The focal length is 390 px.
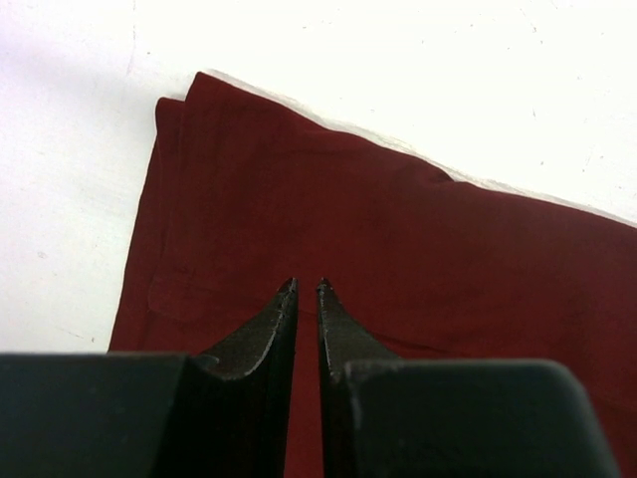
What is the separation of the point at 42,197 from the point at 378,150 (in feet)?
0.651

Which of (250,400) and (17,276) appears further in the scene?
(17,276)

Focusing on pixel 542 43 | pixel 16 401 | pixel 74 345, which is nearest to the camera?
pixel 16 401

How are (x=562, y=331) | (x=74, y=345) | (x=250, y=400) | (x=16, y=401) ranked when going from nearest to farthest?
(x=16, y=401) < (x=250, y=400) < (x=562, y=331) < (x=74, y=345)

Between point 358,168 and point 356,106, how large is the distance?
0.033 meters

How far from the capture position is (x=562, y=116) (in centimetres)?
20.2

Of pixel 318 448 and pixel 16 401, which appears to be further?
pixel 318 448

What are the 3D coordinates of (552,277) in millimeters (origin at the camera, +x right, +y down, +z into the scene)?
(130, 20, 219)

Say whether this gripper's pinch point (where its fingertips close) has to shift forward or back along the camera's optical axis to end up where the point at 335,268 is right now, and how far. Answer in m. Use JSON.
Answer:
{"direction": "forward", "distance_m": 0.077}

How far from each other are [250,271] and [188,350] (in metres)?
0.068

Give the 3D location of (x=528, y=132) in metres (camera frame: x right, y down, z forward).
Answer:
(0.108, -0.058, 0.205)

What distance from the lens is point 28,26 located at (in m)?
0.205

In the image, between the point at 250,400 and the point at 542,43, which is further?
the point at 542,43

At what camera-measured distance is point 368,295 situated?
228mm

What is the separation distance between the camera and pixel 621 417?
0.786 feet

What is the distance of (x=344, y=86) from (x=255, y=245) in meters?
0.100

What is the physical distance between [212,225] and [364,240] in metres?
0.087

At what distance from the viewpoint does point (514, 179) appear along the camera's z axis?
21.1 centimetres

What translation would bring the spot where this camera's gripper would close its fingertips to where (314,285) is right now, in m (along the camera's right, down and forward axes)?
(0.002, 0.001, 0.080)

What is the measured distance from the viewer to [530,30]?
19.4 cm

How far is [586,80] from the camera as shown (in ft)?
0.648

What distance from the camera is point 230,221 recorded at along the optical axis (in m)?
0.222

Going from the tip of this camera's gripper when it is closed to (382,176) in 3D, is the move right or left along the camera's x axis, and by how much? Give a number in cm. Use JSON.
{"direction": "right", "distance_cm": 3.9}

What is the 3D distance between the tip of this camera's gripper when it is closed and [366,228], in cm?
8.3

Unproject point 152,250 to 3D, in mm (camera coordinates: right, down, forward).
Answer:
(-102, 5, 229)

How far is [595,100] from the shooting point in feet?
0.655

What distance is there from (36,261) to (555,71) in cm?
31.7
